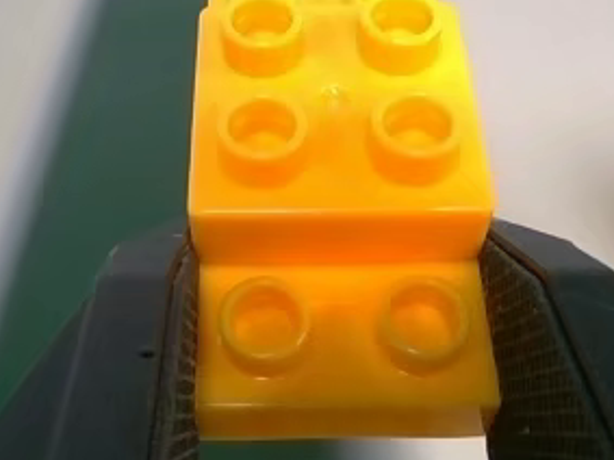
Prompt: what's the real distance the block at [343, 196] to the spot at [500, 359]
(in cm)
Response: Roughly 2.3 centimeters

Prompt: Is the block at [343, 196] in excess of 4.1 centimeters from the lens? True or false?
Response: True

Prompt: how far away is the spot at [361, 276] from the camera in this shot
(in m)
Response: Roughly 0.095 meters

